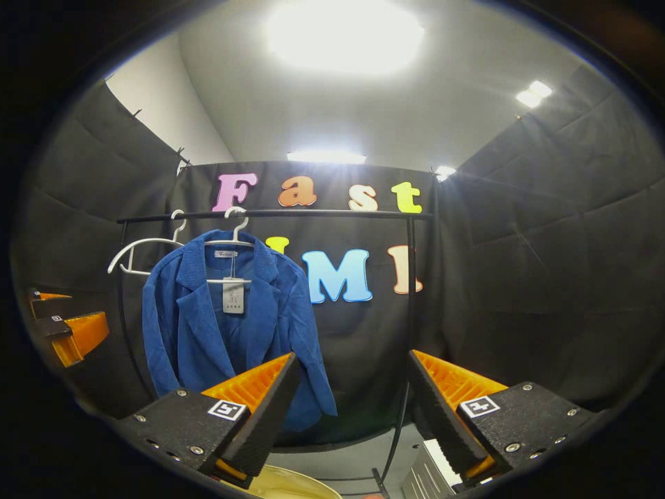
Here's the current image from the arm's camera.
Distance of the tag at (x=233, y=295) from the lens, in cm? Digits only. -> 46.1
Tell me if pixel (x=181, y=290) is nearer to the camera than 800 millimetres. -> yep
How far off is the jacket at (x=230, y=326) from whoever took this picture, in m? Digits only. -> 0.464
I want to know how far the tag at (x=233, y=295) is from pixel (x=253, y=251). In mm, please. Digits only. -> 125
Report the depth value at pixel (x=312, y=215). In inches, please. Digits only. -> 19.4
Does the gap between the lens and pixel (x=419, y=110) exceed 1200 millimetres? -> yep
